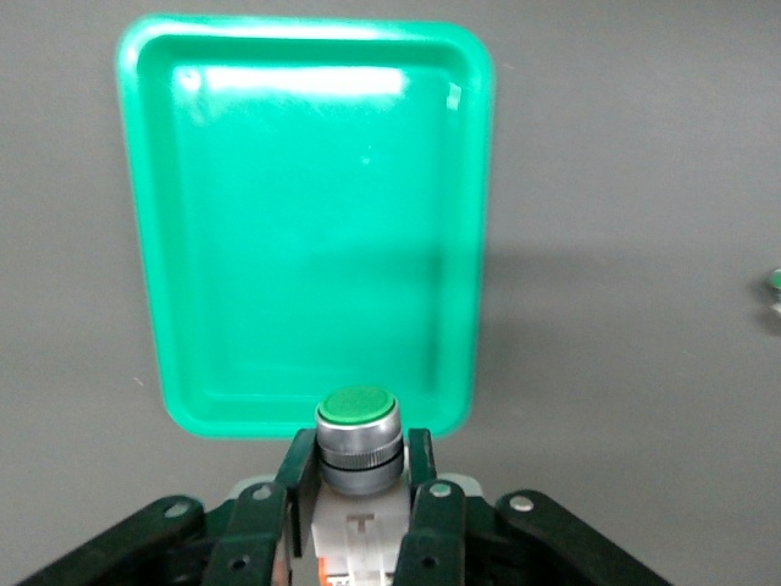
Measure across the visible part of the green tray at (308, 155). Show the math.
True size ≈ 26.1 cm
Edge pixels: (139, 226), (482, 226)
Size in the image = 482 - 139 = 343 px
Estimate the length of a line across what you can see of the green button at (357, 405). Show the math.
True size ≈ 2.5 cm
Edge pixels: (319, 405), (393, 405)
Size in the image = 393 - 319 = 74 px
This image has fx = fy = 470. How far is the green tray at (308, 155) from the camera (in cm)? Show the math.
Distance = focal length × true size / size in the image = 470 × 26.1 / 343 = 35.8 cm
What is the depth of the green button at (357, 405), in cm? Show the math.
Distance = focal length × true size / size in the image = 470 × 2.5 / 74 = 15.9 cm
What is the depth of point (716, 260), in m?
0.41
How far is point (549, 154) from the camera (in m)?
0.38
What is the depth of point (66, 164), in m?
0.37
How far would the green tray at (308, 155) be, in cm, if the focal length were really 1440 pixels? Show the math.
Distance = focal length × true size / size in the image = 1440 × 26.1 / 343 = 109.6 cm
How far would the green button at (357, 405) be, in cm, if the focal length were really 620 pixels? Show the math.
Distance = focal length × true size / size in the image = 620 × 2.5 / 74 = 20.9 cm
